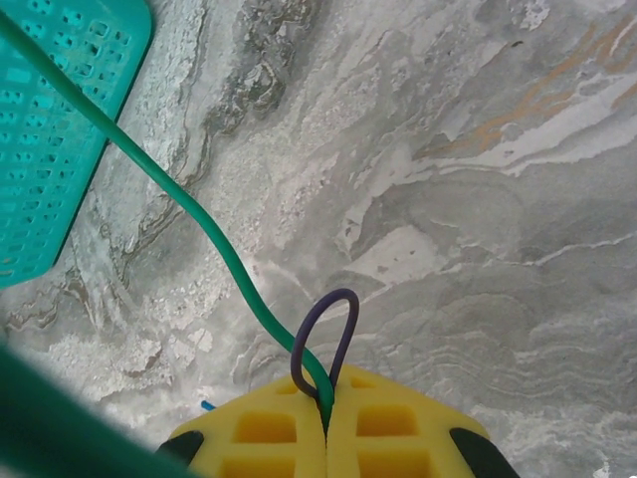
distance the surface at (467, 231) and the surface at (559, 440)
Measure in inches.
2.7 inches
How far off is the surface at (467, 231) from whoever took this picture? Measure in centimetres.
12.9 centimetres
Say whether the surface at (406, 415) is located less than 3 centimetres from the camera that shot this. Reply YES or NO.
NO
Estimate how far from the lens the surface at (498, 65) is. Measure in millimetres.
124 millimetres
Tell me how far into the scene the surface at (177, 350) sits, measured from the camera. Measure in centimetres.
20.4 centimetres
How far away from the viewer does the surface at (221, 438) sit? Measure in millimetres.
62 millimetres
